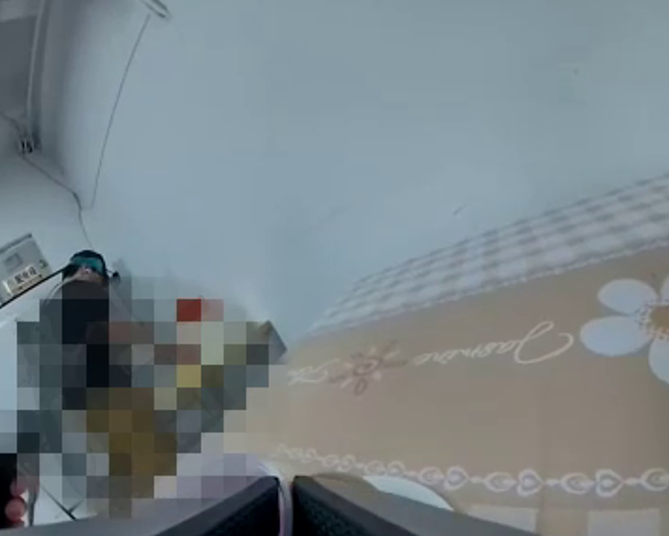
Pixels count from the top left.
estimated depth of the point at (299, 264) (inches) = 45.2
nearer to lens (the point at (389, 341) / the point at (350, 448)) = point at (350, 448)
camera proximity the point at (89, 113) vs the point at (386, 249) = point at (386, 249)
the point at (410, 486) compared to the point at (79, 232), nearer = point at (410, 486)
est. distance the point at (89, 113) to the point at (389, 341) (inches) = 87.9
estimated 3D distance, the point at (410, 486) to the point at (79, 232) (inches) = 116.5
3D distance between the point at (350, 448) and the point at (386, 249) (inches) = 29.7
